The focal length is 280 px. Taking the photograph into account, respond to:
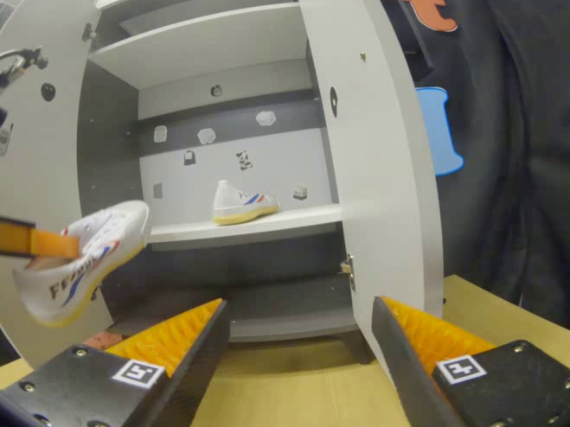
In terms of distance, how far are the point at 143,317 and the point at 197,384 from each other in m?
0.50

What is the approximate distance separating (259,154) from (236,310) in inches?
16.60

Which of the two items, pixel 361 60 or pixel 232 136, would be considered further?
pixel 232 136

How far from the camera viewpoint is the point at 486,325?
1.414 feet

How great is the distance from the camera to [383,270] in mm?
227

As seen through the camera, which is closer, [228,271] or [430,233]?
[430,233]

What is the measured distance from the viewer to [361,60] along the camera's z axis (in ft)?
0.57

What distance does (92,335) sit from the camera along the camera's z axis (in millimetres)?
368

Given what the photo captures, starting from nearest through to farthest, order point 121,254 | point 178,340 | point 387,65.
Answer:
point 178,340, point 387,65, point 121,254

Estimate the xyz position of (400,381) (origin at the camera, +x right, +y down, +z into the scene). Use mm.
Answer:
(45, 80, 87)

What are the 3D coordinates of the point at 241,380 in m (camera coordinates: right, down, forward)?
(-0.084, 0.356, 0.423)

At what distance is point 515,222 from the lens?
28.80 inches

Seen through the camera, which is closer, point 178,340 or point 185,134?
point 178,340

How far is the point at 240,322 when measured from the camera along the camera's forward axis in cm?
46.2

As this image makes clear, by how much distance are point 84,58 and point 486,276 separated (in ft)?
4.51

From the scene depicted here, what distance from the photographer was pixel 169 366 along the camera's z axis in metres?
0.08

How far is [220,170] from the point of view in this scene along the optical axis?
27.04 inches

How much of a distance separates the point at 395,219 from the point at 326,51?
0.25m

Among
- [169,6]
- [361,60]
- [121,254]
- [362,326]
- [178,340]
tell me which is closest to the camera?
[178,340]

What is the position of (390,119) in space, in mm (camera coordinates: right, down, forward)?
(66, -65, 154)

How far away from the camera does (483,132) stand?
685 mm

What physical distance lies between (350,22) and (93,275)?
330 mm

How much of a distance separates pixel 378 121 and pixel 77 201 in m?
0.52
